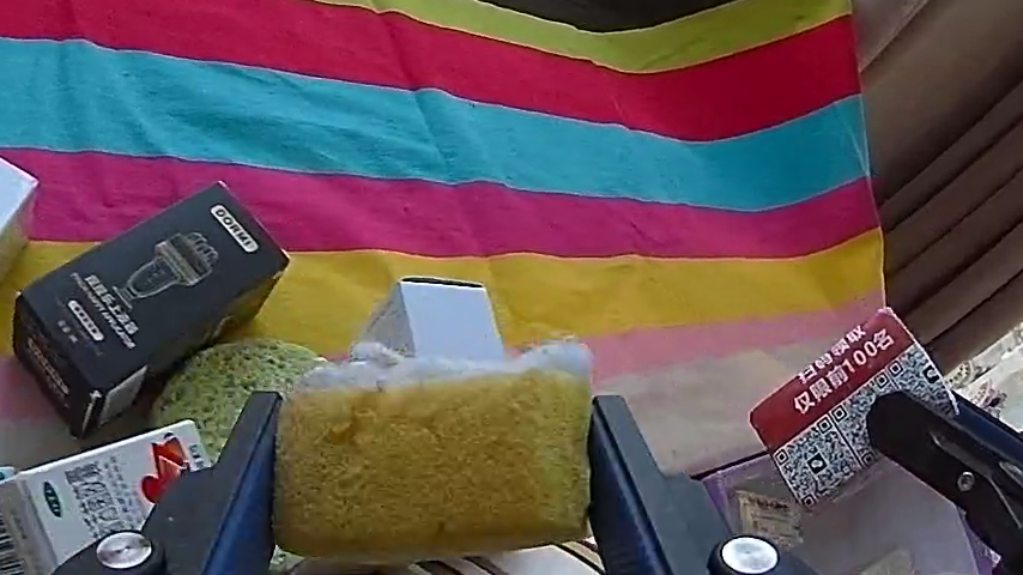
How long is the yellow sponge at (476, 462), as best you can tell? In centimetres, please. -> It comes to about 4.4 centimetres.
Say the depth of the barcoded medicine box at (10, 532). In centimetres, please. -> Maybe 12.4 centimetres.
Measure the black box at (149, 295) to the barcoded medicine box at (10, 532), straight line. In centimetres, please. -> It comes to 9.0 centimetres.
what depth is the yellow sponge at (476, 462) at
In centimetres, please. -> Somewhere near 9.6 centimetres.
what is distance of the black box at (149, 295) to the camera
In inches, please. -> Somewhere near 8.0 inches.
